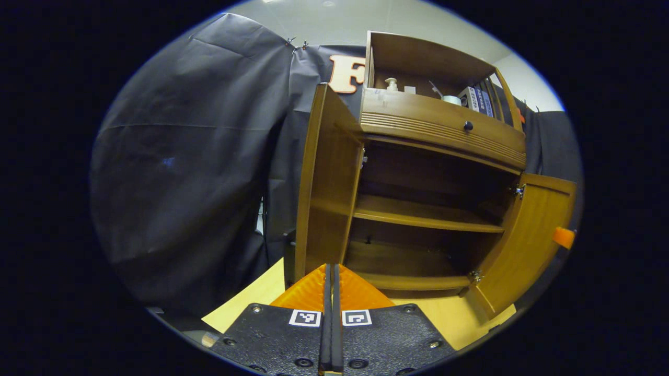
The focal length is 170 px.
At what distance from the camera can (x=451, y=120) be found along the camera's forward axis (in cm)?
10.6
